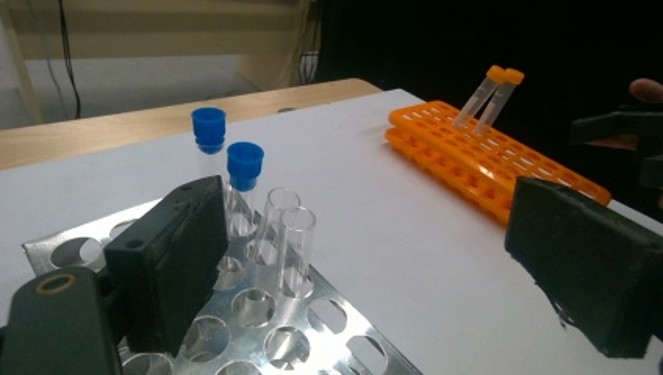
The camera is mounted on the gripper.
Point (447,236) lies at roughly 333mm from the camera.
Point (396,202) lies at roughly 359mm from the camera.
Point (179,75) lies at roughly 2006mm from the camera.
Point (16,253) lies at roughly 220mm from the camera.
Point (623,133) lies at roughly 325mm from the camera.
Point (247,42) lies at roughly 1624mm from the camera.
